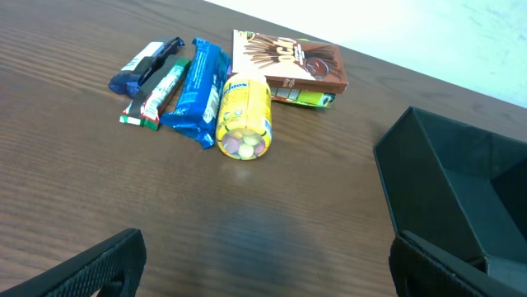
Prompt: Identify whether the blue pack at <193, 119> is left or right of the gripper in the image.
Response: For the blue pack at <193, 119>, it's left.

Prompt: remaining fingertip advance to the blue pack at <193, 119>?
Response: 17.6 centimeters forward.

